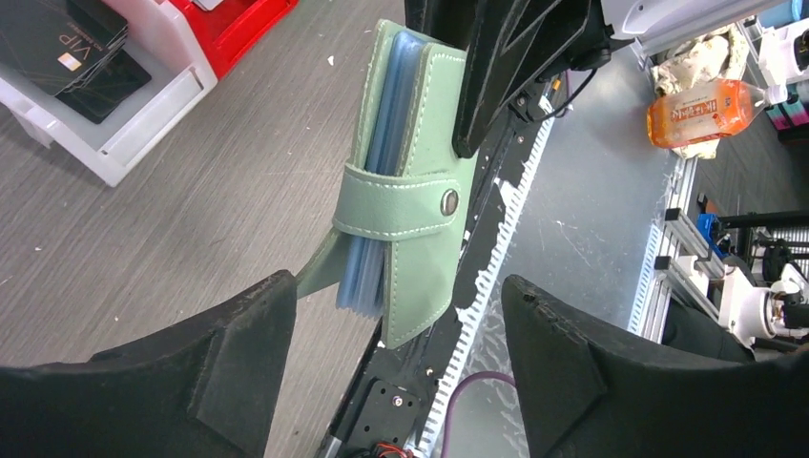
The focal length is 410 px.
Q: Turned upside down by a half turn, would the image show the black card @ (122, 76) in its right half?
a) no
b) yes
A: b)
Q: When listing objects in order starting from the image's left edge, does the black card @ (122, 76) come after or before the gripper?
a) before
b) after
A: a)
